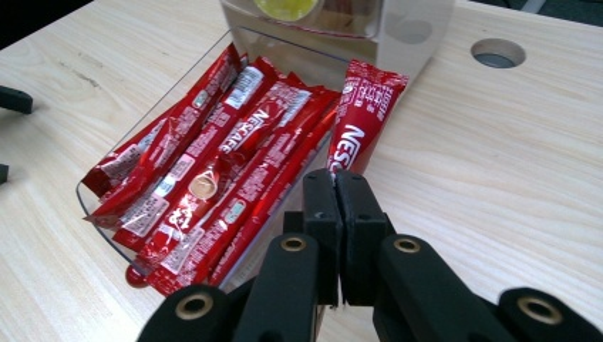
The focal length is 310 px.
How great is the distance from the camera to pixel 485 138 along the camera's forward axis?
0.246 m

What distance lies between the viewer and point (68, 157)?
0.953 ft

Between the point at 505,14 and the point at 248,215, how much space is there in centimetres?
36.0

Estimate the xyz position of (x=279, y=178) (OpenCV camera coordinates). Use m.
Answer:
(-0.011, 0.004, 0.164)

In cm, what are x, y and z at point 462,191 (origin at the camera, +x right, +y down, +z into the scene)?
(11.7, 1.5, 22.3)

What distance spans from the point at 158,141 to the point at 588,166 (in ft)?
0.977

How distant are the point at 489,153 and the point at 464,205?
54mm

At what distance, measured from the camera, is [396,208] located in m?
0.222

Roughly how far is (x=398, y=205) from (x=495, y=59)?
0.213 m

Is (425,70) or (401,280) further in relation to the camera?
(425,70)

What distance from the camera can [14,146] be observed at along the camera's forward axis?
30.9 centimetres

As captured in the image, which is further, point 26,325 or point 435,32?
point 435,32

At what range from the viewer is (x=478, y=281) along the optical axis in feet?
0.620

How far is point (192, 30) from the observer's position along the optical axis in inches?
15.34

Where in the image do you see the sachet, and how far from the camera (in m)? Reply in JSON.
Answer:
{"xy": [363, 117], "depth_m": 0.117}

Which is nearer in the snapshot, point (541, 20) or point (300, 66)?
point (300, 66)

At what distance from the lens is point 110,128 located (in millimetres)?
305

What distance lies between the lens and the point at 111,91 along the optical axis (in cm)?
33.9

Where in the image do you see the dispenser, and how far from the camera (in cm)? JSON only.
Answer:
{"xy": [398, 29], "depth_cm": 18.1}
